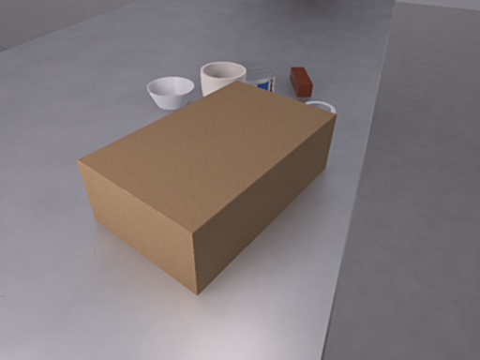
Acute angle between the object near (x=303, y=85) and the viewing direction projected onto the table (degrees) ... 5 deg
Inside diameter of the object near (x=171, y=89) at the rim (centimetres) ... 6.5 centimetres
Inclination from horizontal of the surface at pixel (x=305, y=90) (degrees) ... 90 deg
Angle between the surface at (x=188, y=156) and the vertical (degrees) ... 90 deg
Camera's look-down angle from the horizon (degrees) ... 39 deg
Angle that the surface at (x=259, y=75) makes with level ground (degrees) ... 2 deg
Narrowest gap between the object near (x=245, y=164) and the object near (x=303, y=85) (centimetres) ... 14.1 centimetres
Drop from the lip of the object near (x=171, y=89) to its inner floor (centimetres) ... 2.2 centimetres
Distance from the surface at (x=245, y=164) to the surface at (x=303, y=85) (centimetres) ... 29.8 centimetres
